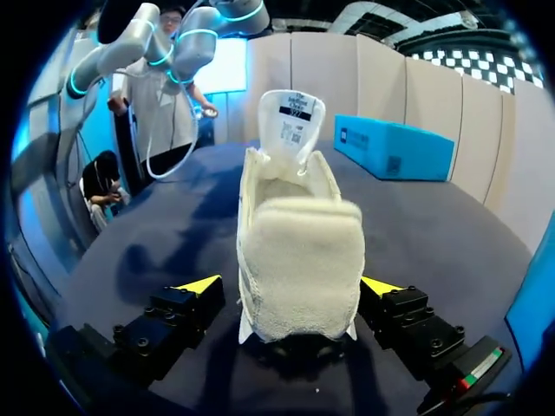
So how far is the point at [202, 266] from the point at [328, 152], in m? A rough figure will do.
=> 0.57 m.
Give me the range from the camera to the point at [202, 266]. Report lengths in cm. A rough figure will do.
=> 19 cm.
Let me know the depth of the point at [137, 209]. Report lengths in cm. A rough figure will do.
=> 30 cm.
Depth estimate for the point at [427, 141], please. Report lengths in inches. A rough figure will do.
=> 14 in.
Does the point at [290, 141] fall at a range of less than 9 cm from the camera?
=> No.
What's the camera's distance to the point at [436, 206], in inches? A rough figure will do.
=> 12 in.
